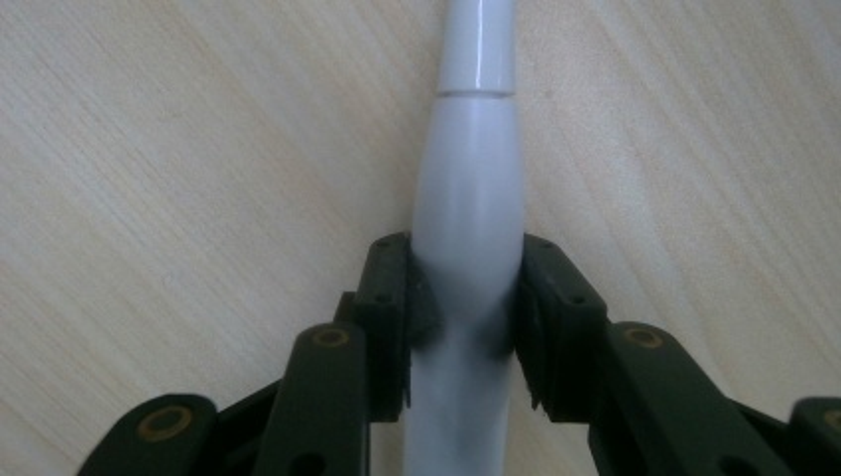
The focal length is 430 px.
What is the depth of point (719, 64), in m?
0.100
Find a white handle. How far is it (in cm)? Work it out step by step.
Position in the image: (471, 199)
Opposite edges: (413, 236), (522, 240)
Apparent size = √((522 - 413)² + (240 - 236)²) = 109 px
True size ≈ 2.1 cm
Distance = focal length · true size / apparent size = 430 · 2.1 / 109 = 8.3 cm
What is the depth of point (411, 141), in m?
0.106
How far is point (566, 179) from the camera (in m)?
0.108
